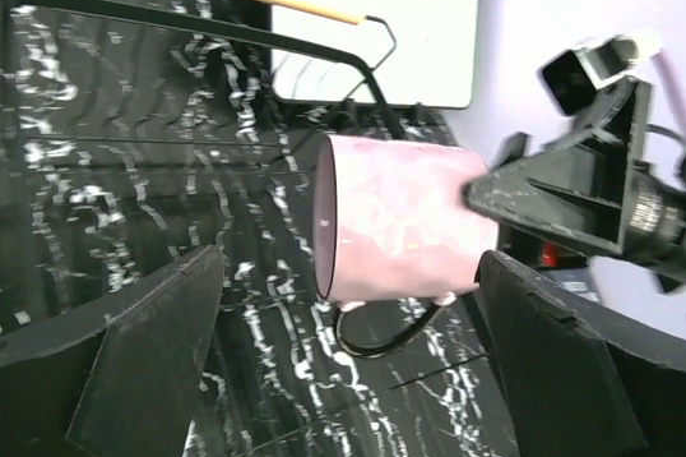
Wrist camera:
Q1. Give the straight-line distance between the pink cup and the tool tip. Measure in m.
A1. 0.090 m

